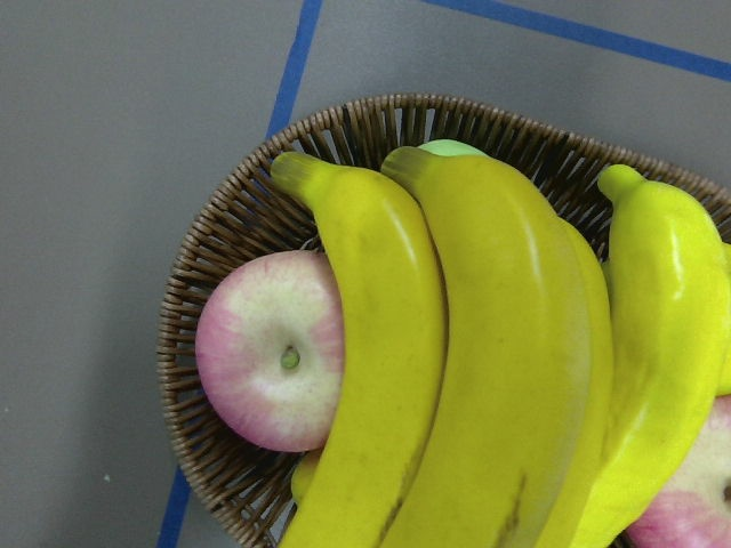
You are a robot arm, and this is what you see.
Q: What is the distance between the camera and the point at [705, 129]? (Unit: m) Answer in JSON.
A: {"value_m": 0.270}
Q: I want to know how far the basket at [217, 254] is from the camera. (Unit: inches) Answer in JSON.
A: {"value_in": 9.7}
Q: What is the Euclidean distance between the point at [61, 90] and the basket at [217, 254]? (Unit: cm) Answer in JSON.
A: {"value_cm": 12.5}
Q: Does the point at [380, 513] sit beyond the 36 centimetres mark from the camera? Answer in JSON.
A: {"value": false}
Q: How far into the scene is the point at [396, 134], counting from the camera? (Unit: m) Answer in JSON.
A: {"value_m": 0.249}
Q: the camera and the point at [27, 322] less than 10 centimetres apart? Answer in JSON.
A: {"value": false}
